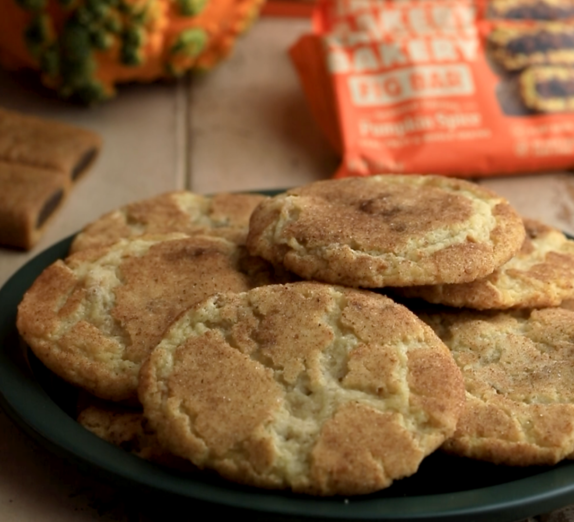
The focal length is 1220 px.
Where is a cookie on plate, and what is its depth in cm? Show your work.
Position in the image: (301, 389)
Opposite edges: (140, 380), (462, 396)
Size in the image = √((462 - 140)² + (396 - 380)²) = 322 px
Physical size ≈ 7.9 cm
Distance = focal length · physical size / size in the image = 1220 · 7.9 / 322 = 29.9 cm
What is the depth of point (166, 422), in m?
0.29
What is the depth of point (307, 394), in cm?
30.1
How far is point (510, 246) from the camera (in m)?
0.34
